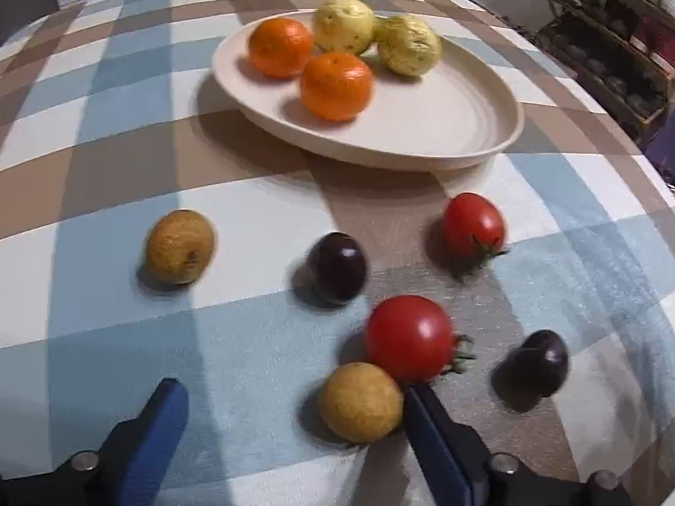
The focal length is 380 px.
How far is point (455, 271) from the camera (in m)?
0.16
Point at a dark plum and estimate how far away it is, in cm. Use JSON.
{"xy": [337, 268], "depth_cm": 13.2}
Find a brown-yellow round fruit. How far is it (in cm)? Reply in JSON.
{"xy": [180, 254], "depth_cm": 13.1}
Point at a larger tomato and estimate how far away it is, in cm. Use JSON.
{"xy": [408, 337], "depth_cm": 11.3}
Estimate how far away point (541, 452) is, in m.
0.12
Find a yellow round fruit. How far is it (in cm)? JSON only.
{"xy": [360, 401], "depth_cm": 10.6}
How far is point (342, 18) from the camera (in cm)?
20.7
